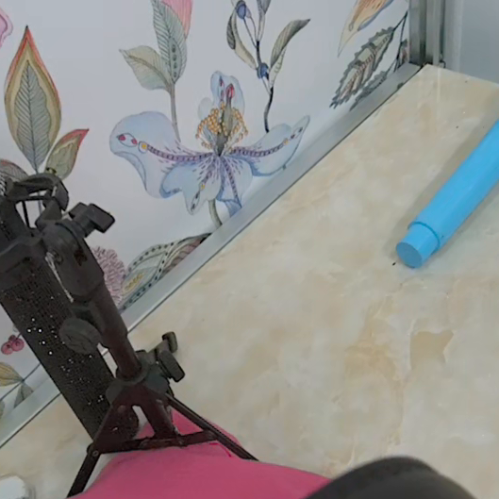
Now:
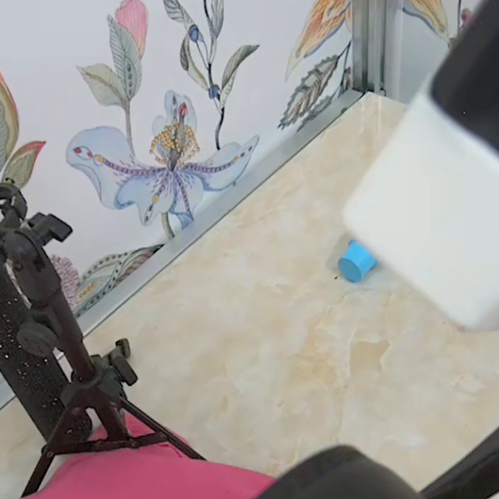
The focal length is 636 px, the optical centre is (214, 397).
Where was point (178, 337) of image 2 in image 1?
[227, 329]
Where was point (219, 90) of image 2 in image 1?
[267, 68]
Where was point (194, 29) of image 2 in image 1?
[241, 5]
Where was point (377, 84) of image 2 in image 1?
[436, 56]
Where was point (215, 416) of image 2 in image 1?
[266, 412]
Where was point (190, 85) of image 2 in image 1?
[237, 64]
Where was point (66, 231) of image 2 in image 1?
[108, 221]
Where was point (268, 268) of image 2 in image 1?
[320, 255]
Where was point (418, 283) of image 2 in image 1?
moved
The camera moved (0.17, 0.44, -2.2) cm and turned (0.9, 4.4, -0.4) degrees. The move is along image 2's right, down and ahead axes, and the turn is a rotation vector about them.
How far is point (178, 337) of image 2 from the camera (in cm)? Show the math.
Match in image 1: (227, 329)
Lens distortion: small
Corrected for the turn = (227, 329) rotated by (-0.9, -4.4, 0.4) degrees = (179, 339)
Parallax in y = 339 - 337 = 2 px, too small to triangulate
Estimated depth ~ 55.3 cm
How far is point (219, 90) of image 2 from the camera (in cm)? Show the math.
Match in image 1: (267, 68)
Lens distortion: small, but non-square pixels can throw off triangulation
Estimated depth ~ 61.2 cm
